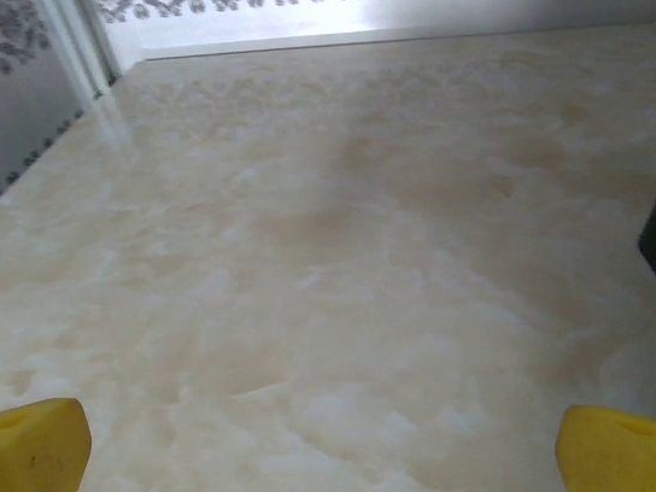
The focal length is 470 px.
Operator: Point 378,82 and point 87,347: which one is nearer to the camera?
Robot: point 87,347
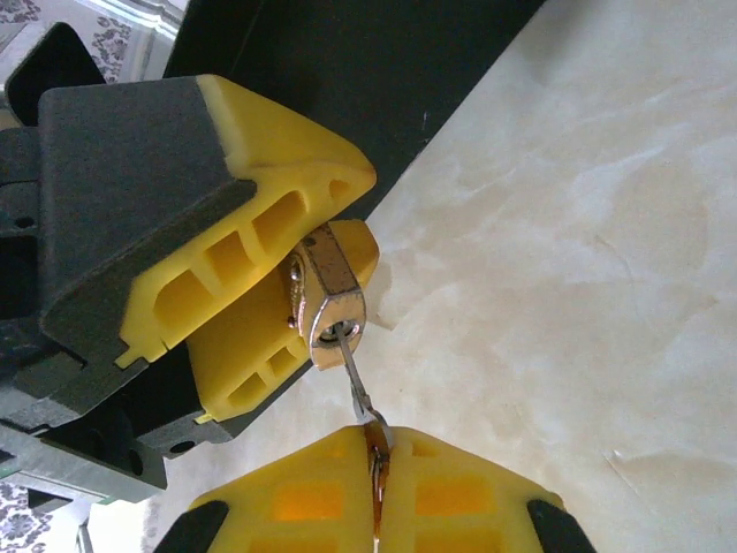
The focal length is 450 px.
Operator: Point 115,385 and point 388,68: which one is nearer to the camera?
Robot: point 115,385
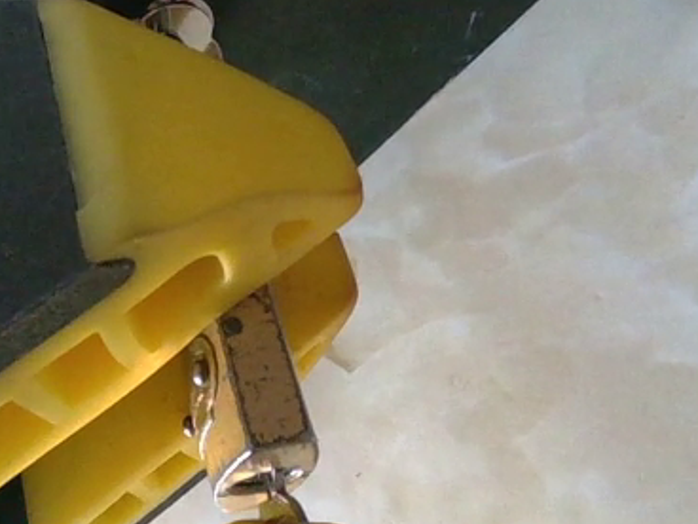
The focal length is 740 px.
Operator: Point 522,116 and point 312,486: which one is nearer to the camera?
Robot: point 522,116
